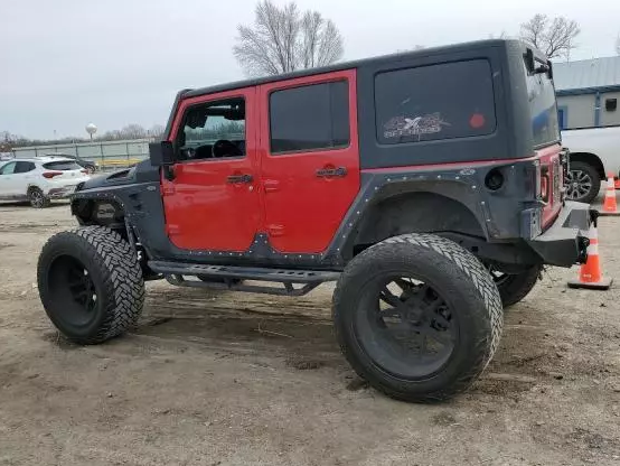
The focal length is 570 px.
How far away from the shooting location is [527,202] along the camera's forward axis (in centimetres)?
327

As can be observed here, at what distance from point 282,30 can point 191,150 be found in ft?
153

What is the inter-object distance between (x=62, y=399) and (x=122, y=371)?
507 millimetres

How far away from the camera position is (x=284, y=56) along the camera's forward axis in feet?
158

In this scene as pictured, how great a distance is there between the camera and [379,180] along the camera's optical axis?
3641 millimetres

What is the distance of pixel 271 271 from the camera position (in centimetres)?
418

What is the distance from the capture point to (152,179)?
4.73 meters

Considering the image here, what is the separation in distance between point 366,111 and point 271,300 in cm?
280

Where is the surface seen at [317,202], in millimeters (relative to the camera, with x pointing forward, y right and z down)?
(3932, 50, -211)

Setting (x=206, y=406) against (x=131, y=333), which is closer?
(x=206, y=406)

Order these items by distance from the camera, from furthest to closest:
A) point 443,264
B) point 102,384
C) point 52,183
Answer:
point 52,183 → point 102,384 → point 443,264

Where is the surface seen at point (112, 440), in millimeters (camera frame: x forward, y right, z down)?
(3250, -1124, 1181)

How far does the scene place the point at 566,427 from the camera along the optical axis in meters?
3.07

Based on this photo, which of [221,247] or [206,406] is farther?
[221,247]

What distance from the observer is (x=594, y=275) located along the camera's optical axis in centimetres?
570

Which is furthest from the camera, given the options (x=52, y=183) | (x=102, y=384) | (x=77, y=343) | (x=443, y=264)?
(x=52, y=183)

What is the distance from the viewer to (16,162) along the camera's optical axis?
18020mm

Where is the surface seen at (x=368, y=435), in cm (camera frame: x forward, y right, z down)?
(313, 32, 112)

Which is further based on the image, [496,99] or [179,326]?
[179,326]

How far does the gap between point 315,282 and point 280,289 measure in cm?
34

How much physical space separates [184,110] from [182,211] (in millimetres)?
810

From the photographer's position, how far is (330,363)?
420 centimetres

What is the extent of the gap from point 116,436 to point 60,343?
6.64ft
